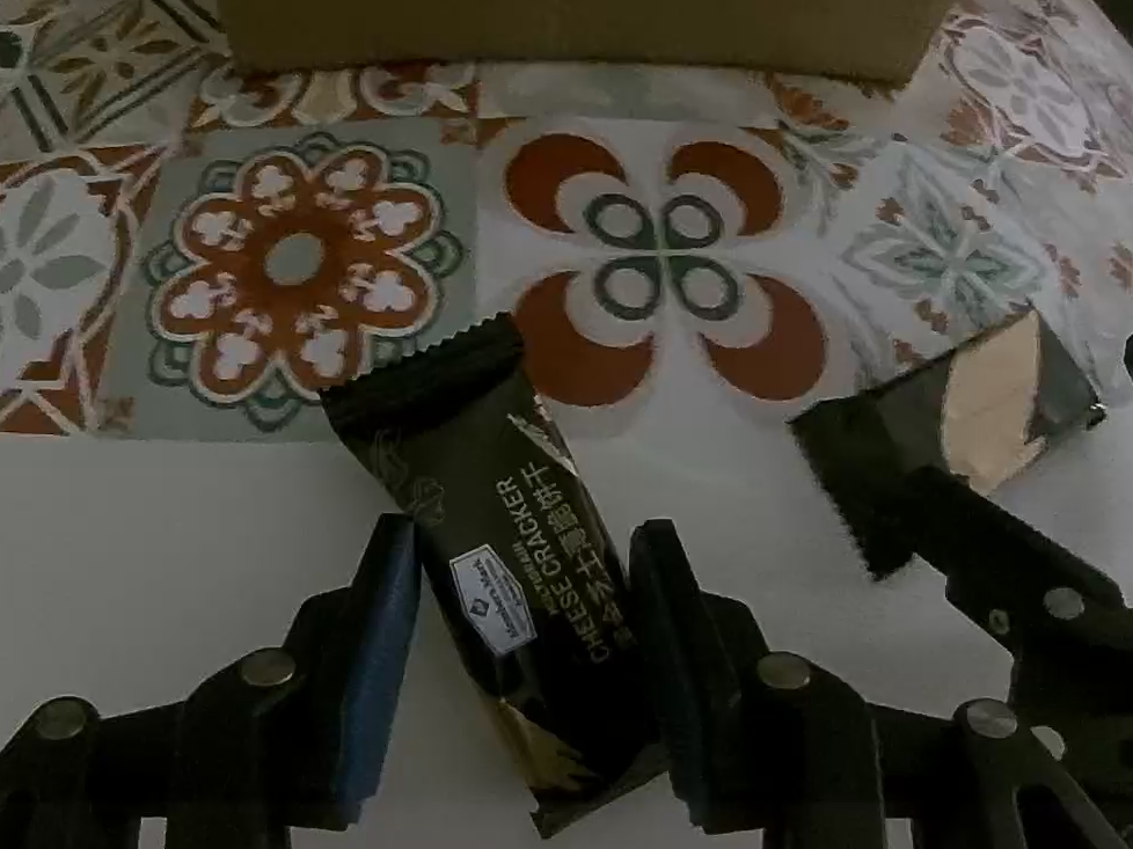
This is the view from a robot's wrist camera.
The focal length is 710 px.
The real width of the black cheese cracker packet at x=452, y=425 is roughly 3 centimetres.
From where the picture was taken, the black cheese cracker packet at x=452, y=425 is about 13 centimetres away.
